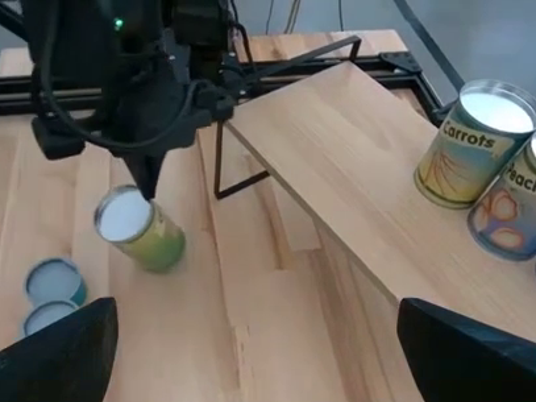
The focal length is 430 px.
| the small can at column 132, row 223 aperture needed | 6.2 centimetres. |
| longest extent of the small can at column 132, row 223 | 11.9 centimetres. |
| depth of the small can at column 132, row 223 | 44.8 centimetres. |
